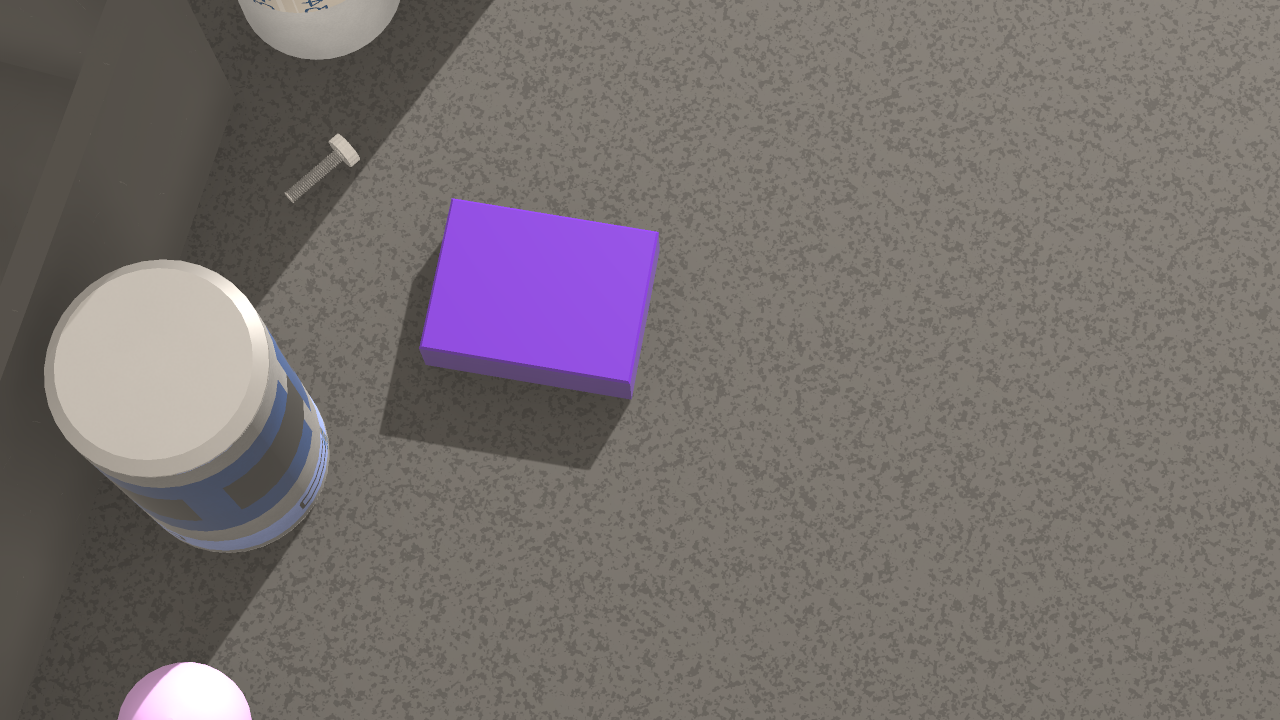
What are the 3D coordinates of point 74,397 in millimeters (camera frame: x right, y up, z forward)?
(-164, -11, 651)

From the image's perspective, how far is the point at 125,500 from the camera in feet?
2.517

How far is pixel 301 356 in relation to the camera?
78.0 centimetres

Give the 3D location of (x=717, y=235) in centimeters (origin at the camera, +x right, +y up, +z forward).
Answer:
(2.7, 4.4, 78.9)

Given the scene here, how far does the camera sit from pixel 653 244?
766 millimetres

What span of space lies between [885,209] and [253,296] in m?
0.224

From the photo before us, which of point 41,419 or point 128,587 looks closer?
point 41,419

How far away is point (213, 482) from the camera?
669 mm

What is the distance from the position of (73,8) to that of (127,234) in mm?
77

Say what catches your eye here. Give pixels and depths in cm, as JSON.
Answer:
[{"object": "box", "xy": [540, 298], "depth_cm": 76.1}]

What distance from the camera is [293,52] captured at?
80.7 cm

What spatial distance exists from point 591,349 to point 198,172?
0.507ft

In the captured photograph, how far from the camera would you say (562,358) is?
2.478 ft

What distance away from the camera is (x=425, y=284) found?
0.786 metres

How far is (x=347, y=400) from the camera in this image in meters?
0.775

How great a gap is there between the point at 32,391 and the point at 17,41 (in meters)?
0.160

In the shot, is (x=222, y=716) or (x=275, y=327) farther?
(x=275, y=327)
